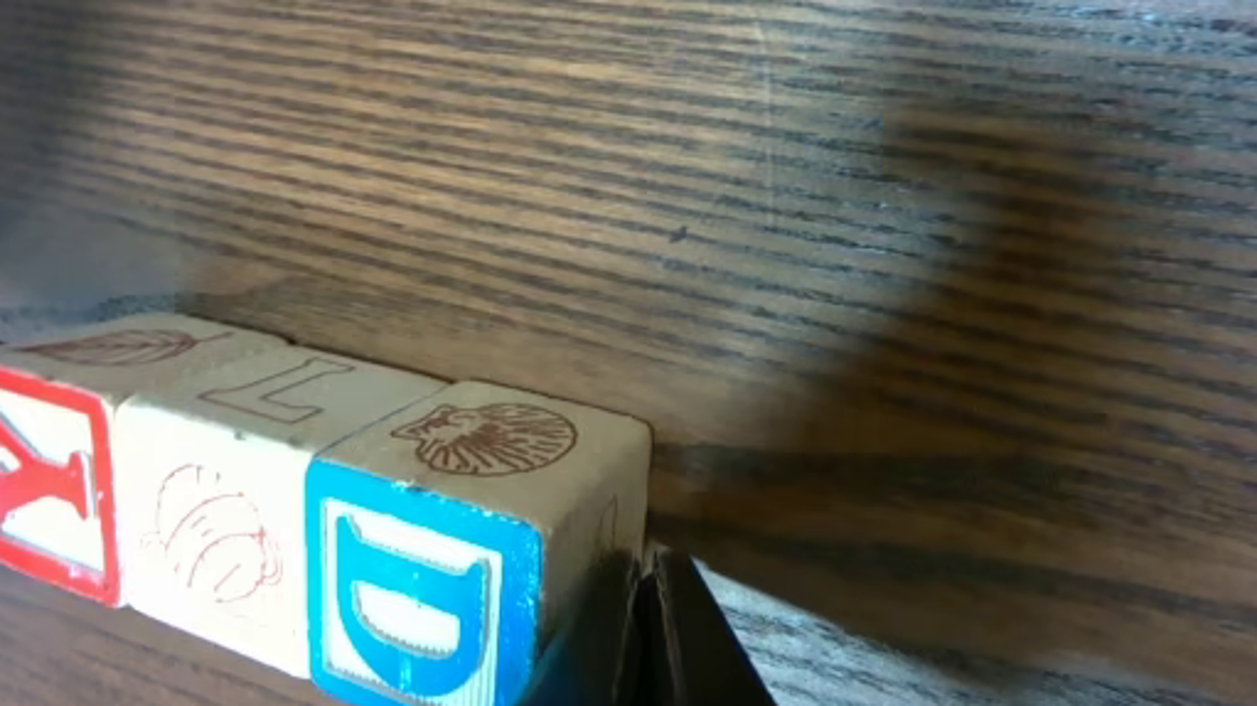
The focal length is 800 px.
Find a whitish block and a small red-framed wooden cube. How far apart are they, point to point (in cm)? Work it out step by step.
Whitish block: pixel (222, 431), depth: about 9.2 cm
Small red-framed wooden cube: pixel (47, 387), depth: about 10.3 cm
Gap in the image plane: about 2.9 cm
Depth gap = 10.3 - 9.2 = 1.1 cm
Distance = sqrt(gap in the image plane^2 + depth gap^2) = sqrt(2.9^2 + 1.1^2) = 3.1 cm
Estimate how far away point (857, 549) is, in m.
0.10
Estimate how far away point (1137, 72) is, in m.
0.08
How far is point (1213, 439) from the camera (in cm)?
7.9
